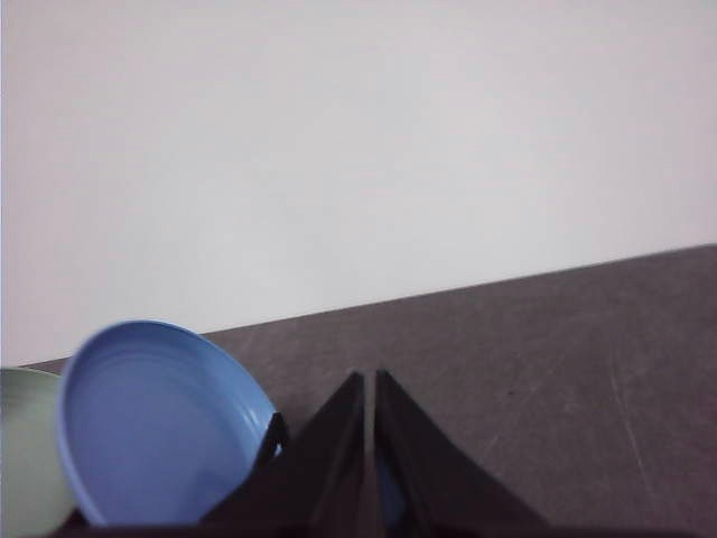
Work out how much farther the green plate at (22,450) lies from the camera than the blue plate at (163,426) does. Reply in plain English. Something like 5.5 centimetres.
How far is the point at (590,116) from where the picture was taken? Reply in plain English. The point at (590,116) sits about 65.8 centimetres away.
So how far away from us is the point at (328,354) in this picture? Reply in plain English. Close to 64.5 centimetres.
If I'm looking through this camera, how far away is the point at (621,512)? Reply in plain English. About 34.0 centimetres.
